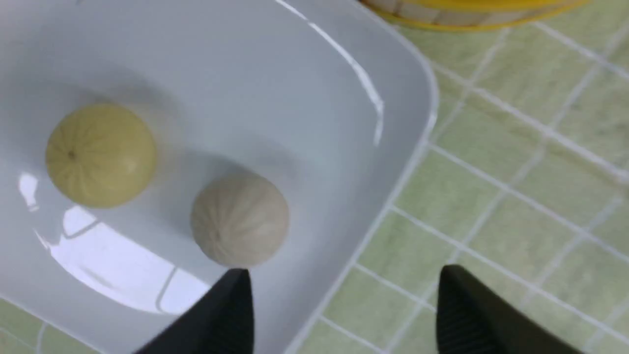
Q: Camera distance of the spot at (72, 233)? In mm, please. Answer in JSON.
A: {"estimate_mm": 263}
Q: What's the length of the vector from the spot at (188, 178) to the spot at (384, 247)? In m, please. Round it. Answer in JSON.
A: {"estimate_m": 0.12}
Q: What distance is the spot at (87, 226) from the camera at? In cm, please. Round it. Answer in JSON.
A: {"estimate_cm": 26}
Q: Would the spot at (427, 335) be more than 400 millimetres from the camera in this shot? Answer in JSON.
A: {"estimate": false}
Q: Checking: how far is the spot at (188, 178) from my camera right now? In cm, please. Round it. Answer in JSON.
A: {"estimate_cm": 25}
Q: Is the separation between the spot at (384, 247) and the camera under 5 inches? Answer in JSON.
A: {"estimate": false}
